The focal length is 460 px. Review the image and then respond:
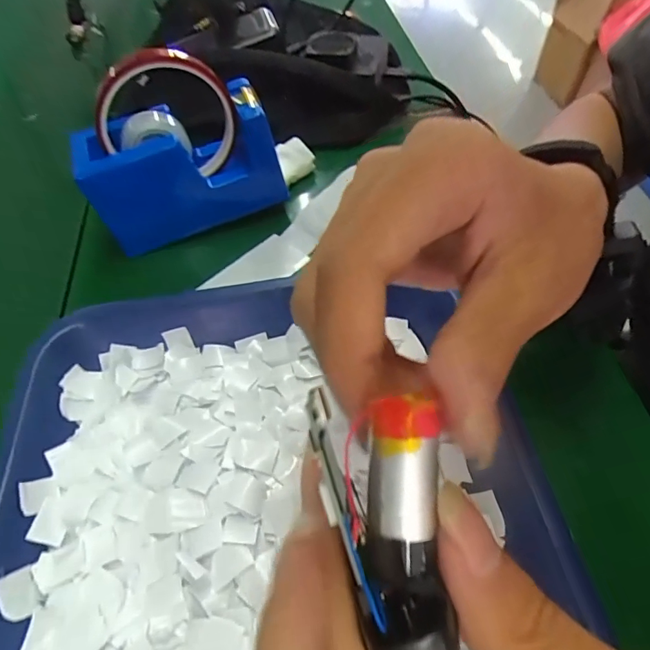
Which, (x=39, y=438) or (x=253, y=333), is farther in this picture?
(x=253, y=333)

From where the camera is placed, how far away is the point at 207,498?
0.215 meters

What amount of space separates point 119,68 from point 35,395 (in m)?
0.194

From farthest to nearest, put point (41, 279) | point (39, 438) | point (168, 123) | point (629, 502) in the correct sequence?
1. point (41, 279)
2. point (168, 123)
3. point (629, 502)
4. point (39, 438)

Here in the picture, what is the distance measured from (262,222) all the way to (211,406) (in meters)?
0.170

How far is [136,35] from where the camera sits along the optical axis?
0.632m

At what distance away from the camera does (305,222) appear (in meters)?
0.353

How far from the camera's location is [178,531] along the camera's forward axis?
209mm

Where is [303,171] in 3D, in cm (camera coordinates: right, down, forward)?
(-1.8, -12.9, 38.5)

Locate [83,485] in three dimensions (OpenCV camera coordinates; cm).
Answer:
(-12.1, 8.1, 22.9)

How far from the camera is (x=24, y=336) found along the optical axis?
3.078 ft

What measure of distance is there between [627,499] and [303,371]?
206 millimetres

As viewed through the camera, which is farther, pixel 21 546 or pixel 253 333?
pixel 253 333

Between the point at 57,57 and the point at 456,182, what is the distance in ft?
2.182

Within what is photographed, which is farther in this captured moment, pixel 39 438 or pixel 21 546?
pixel 39 438

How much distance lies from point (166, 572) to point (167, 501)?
3.1cm

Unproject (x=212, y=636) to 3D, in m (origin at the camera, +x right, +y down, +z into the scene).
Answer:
(-0.045, 0.125, 0.184)

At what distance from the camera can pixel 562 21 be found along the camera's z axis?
5.971 feet

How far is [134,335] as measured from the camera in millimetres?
277

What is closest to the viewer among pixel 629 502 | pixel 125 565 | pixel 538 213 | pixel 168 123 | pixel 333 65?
pixel 538 213

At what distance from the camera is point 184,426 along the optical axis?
248mm

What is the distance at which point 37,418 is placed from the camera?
9.56 inches

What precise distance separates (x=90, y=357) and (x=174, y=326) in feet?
0.173
